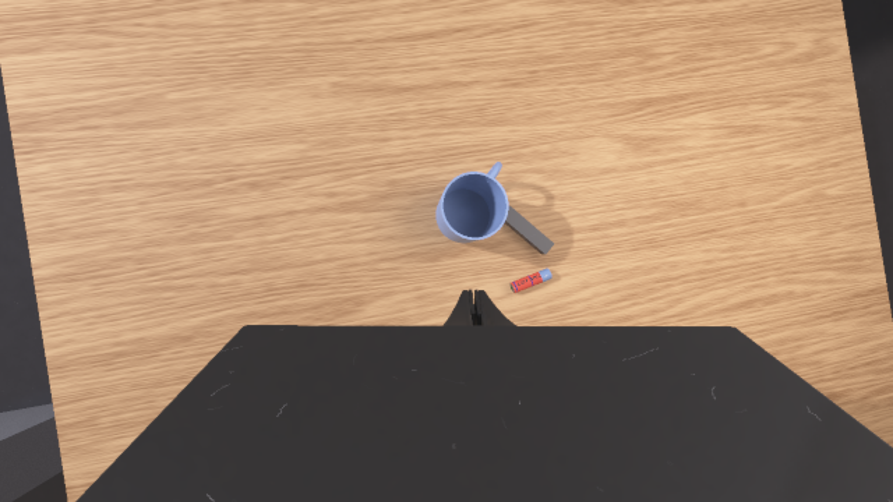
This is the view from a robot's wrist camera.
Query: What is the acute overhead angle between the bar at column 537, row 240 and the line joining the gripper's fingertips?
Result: around 40 deg
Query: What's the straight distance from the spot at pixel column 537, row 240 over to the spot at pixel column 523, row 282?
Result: around 6.9 cm
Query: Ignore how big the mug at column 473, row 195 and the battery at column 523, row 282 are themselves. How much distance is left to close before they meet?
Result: around 8.5 cm
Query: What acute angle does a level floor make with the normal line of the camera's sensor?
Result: around 85 deg
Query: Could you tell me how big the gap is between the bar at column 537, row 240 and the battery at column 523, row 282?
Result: around 2.2 cm
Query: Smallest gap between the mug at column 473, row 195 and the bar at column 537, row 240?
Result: around 1.2 cm
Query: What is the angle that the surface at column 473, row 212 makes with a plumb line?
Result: around 90 deg
